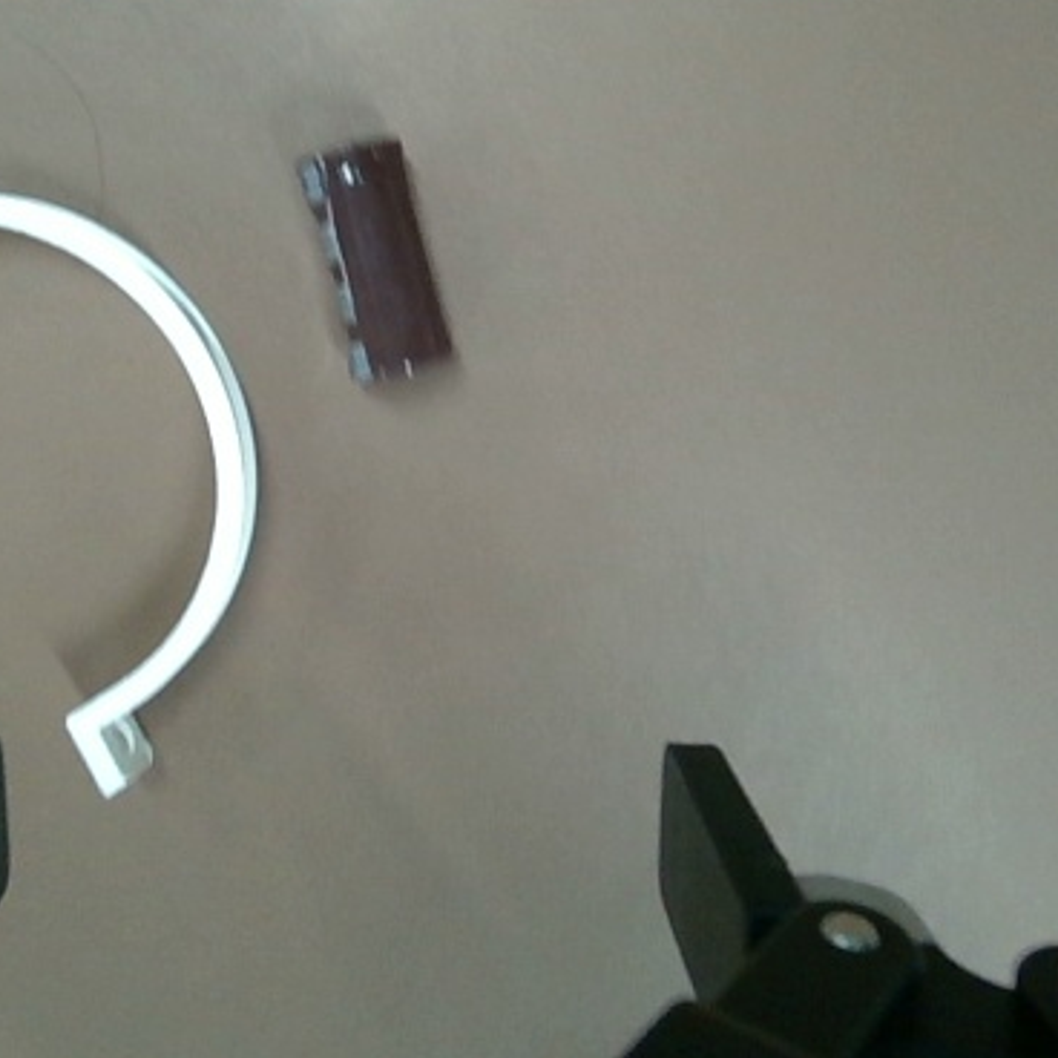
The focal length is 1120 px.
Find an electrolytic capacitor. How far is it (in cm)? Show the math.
Location: (380, 257)
Opposite edges: (346, 144), (406, 378)
Size in the image = sqrt((406 - 346)**2 + (378 - 144)**2) = 242 px
Actual size ~ 6.4 cm
Depth = focal length * actual size / size in the image = 1120 * 6.4 / 242 = 29.6 cm
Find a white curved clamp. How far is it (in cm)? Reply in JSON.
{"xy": [234, 458], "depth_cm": 30.5}
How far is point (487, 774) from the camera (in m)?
0.339
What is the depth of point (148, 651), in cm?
33.8
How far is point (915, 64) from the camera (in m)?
0.309
